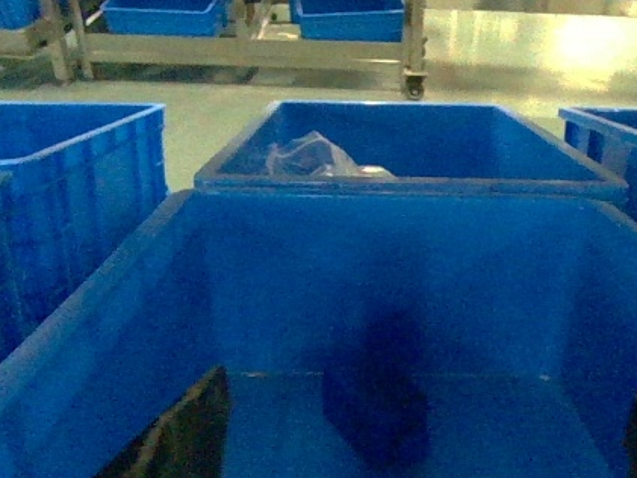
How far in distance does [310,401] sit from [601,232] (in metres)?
0.249

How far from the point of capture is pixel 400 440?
0.389 meters

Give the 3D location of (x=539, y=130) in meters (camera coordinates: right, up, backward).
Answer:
(0.260, 0.128, -0.706)

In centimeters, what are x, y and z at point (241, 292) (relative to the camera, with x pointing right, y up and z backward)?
(-6.0, -4.3, -48.5)

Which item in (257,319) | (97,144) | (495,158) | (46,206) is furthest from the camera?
(495,158)

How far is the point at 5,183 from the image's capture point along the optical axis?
0.505 m

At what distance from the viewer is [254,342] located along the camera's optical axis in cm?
49.8

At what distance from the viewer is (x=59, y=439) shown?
0.813ft

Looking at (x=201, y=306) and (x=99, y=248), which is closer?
(x=201, y=306)

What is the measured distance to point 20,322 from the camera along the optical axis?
524mm

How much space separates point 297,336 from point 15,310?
0.759 feet

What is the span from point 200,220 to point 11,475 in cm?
26.9

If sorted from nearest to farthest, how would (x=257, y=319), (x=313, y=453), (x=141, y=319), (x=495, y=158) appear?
(x=141, y=319) < (x=313, y=453) < (x=257, y=319) < (x=495, y=158)

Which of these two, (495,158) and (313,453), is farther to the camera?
(495,158)

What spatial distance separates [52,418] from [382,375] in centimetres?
23.7

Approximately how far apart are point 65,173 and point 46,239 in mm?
76

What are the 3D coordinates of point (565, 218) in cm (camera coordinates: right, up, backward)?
(18.5, 1.6, -44.4)

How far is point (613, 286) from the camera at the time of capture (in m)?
0.390

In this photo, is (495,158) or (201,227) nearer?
(201,227)

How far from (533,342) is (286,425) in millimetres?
206

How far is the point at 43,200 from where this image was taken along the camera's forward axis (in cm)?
58.6

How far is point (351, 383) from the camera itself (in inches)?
16.56

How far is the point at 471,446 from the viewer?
0.414m
